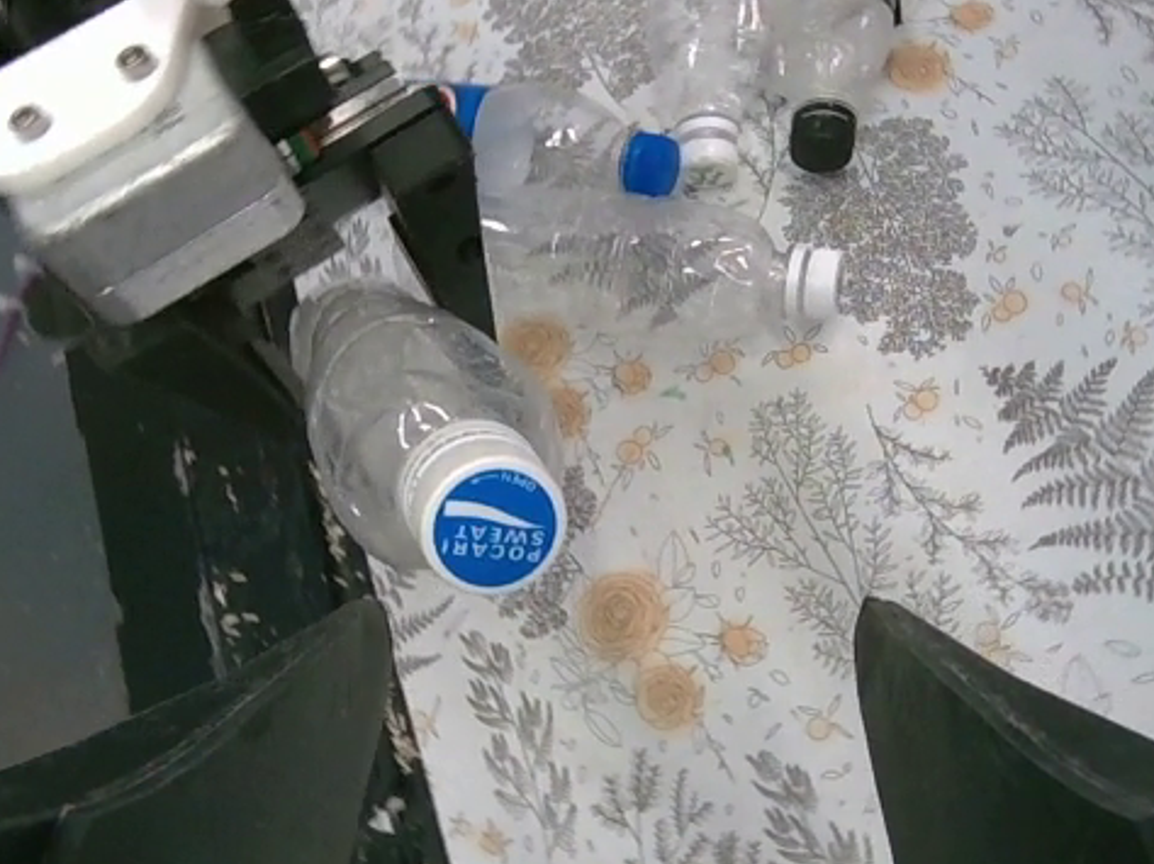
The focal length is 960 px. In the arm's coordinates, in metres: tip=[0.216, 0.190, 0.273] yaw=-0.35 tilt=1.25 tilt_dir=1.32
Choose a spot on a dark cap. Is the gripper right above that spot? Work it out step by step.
Dark cap: at (821, 139)
Spot straight below the gripper: (809, 770)
Offset right in the image ~ 0.026 m
Offset up in the image ~ 0.275 m
Image right, in the arm's axes = (cos(yaw), sin(yaw)) = (cos(-0.35), sin(-0.35)) = (0.939, -0.343)
Image up, in the arm's axes = (-sin(yaw), cos(yaw)) = (0.343, 0.939)
Move = offset right * image right + offset up * image up = 0.026 * (0.939, -0.343) + 0.275 * (0.343, 0.939) = (0.119, 0.249) m
Goal = tip + move = (0.216, 0.190) + (0.119, 0.249) = (0.335, 0.439) m
Distance to move = sqrt(0.119**2 + 0.249**2) = 0.276 m
Lined up (within 0.02 m)? 0.276 >= 0.02, so no
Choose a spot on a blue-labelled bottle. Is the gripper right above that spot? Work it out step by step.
Blue-labelled bottle: at (546, 135)
Spot straight below the gripper: (809, 770)
Offset right in the image ~ -0.101 m
Offset up in the image ~ 0.292 m
Image right, in the arm's axes = (cos(yaw), sin(yaw)) = (cos(-0.35), sin(-0.35)) = (0.939, -0.343)
Image up, in the arm's axes = (-sin(yaw), cos(yaw)) = (0.343, 0.939)
Move = offset right * image right + offset up * image up = -0.101 * (0.939, -0.343) + 0.292 * (0.343, 0.939) = (0.005, 0.309) m
Goal = tip + move = (0.216, 0.190) + (0.005, 0.309) = (0.221, 0.499) m
Distance to move = sqrt(0.005**2 + 0.309**2) = 0.309 m
Lined up (within 0.02 m)? 0.309 >= 0.02, so no
